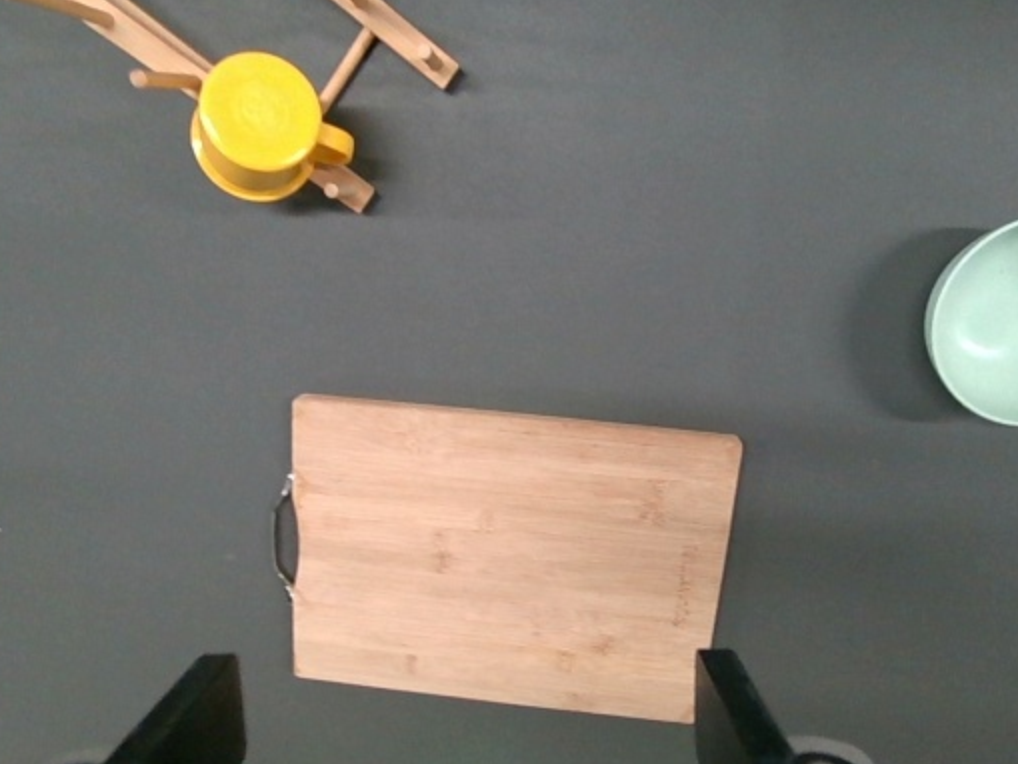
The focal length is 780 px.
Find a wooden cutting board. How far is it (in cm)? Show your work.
Location: (507, 559)
Edges: (300, 535), (721, 580)
Apparent size = √((721 - 300)² + (580 - 535)²) = 423 px
Physical size ≈ 32.7 cm
Depth = focal length × physical size / apparent size = 780 × 32.7 / 423 = 60.3 cm
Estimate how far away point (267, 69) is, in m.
0.438
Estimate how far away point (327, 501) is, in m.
0.598
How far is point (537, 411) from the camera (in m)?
0.577
